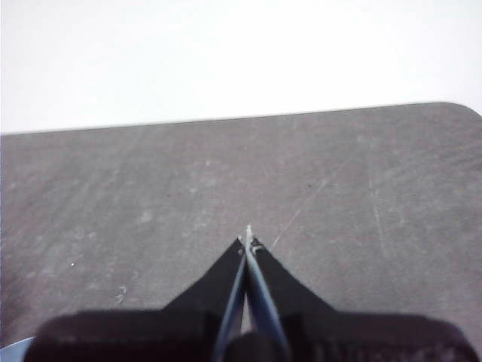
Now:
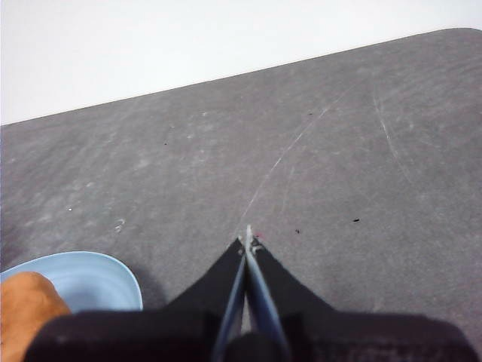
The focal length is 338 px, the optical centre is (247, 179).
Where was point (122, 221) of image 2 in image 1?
[123, 289]
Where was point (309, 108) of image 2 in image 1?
[309, 178]
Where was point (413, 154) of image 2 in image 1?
[401, 258]
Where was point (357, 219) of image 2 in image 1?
hidden
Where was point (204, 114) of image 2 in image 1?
[208, 163]
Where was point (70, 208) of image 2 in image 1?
[72, 263]
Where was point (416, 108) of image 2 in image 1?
[407, 200]
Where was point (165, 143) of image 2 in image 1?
[168, 195]
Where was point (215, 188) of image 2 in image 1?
hidden
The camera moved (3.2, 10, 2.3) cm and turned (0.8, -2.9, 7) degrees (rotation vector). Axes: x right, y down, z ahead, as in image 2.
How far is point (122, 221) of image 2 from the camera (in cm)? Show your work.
Match in image 1: (123, 289)
Lens distortion: small
Corrected for the turn = (123, 289) rotated by (-0.8, 2.9, -7) degrees = (156, 306)
Parallax in y = 306 - 221 = 85 px
Pixels from centre = 306 - 179 = 127 px
Depth = (focal length × move down - pixels from centre × move ahead) / parallax = (338 × 10 - 127 × 2.3) / 85 = (3380 - 292.1) / 85 = 3087.9 / 85 = 36.3 cm
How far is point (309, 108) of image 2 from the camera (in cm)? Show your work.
Match in image 1: (309, 178)
Lens distortion: small
Corrected for the turn = (309, 178) rotated by (-0.8, 2.9, -7) degrees = (327, 174)
Parallax in y = 174 - 108 = 66 px
Pixels from centre = 174 - 179 = -5 px
Depth = (focal length × move down - pixels from centre × move ahead) / parallax = (338 × 10 - (-5) × 2.3) / 66 = (3380 - (-11.5)) / 66 = 3391.5 / 66 = 51.4 cm
